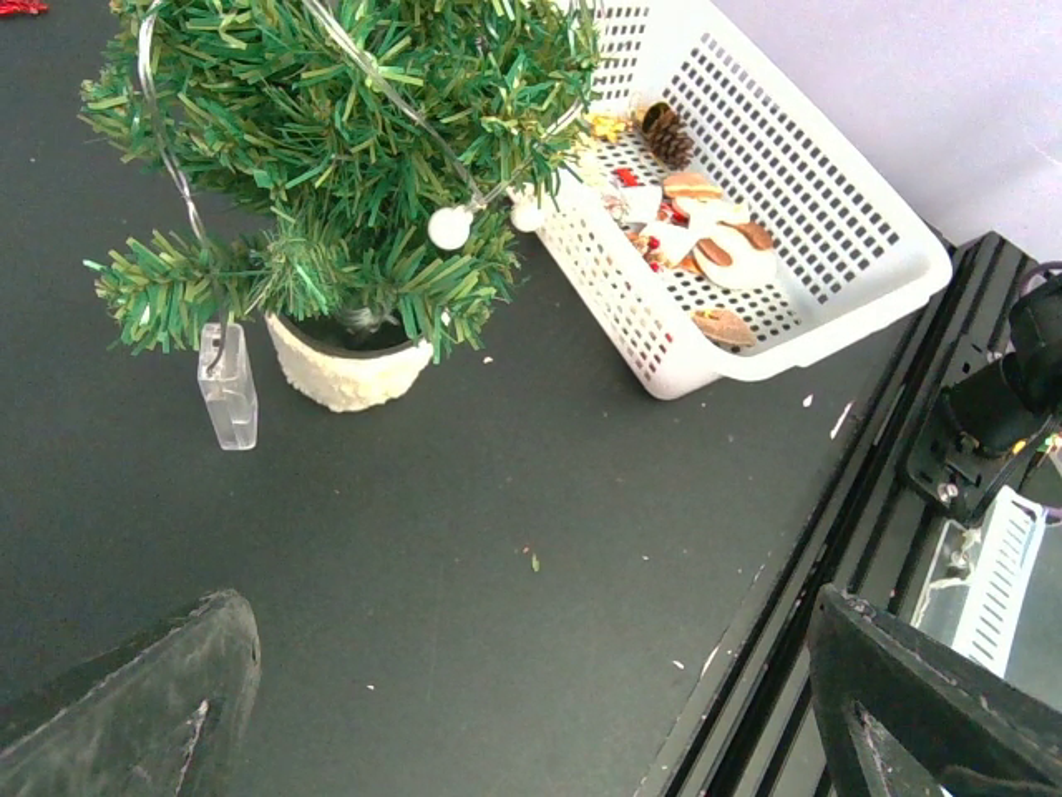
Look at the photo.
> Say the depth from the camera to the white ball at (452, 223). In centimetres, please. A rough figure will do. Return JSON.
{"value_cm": 24}
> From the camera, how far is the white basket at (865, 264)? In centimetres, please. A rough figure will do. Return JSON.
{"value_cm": 51}
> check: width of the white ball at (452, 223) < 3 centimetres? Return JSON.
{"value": true}
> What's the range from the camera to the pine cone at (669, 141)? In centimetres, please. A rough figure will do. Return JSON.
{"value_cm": 58}
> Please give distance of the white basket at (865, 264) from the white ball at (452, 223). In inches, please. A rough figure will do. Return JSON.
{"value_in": 16}
